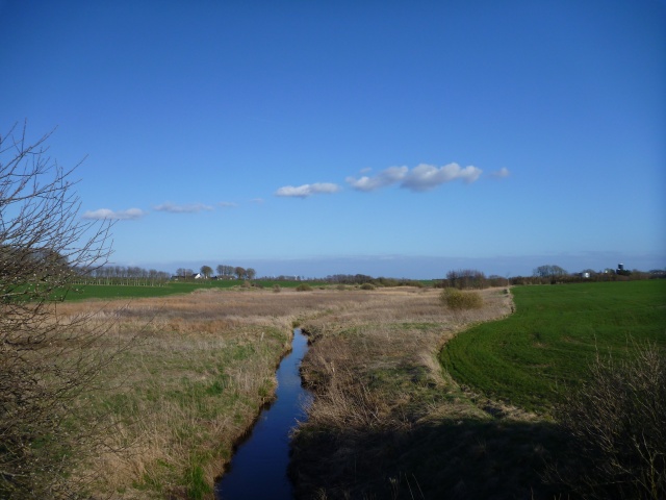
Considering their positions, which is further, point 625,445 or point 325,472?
point 325,472

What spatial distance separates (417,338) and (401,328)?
376 centimetres

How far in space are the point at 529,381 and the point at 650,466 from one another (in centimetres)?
1257

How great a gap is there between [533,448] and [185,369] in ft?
46.6

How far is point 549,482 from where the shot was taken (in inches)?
277

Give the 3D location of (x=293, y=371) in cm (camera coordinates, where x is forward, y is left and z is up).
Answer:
(2445, 189, -588)

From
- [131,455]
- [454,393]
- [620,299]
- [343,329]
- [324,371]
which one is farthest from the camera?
[620,299]

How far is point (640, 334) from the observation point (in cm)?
2677

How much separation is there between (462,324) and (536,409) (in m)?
22.8

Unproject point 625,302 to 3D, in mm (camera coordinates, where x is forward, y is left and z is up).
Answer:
(45969, -26689, -4788)

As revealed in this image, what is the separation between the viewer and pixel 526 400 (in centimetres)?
1468

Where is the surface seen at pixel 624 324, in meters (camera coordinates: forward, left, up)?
(32.34, -18.71, -4.77)

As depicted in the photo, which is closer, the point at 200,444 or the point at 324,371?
the point at 200,444

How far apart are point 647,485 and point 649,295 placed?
52.1 meters

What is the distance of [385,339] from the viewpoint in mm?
26312

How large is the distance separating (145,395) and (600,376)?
12577 millimetres

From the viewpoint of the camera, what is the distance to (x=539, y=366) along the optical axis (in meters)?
20.4

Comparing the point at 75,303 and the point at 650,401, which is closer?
the point at 650,401

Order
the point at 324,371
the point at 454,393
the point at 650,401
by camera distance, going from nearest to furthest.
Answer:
the point at 650,401
the point at 454,393
the point at 324,371

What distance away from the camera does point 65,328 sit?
283 inches

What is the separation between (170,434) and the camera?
1242 cm

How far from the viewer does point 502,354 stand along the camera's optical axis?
23.7 meters

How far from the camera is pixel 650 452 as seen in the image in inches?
224
